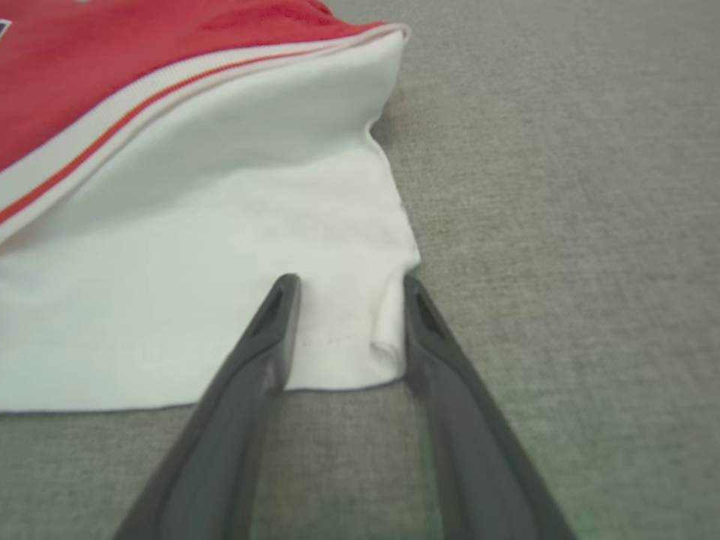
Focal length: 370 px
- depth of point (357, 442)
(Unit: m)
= 0.082
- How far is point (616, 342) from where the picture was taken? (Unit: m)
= 0.088
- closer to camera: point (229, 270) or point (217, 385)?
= point (217, 385)
